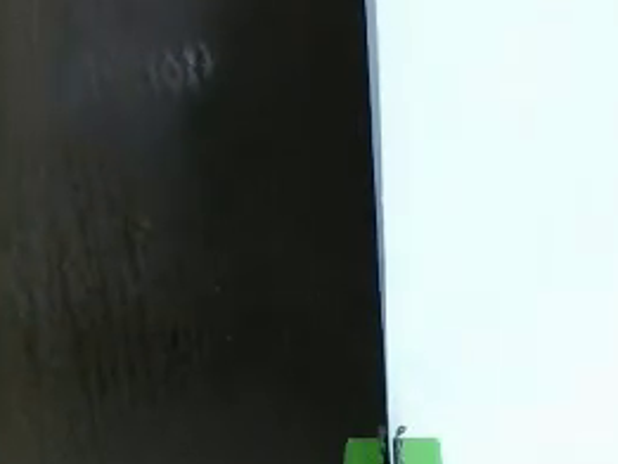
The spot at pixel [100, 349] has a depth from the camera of one hundred seventy-three millimetres.
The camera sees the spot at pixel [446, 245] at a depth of one hundred eighty-eight millimetres.
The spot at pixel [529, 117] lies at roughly one hundred eighty-five millimetres from the camera.
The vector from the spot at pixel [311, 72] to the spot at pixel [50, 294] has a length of sixty-nine millimetres.
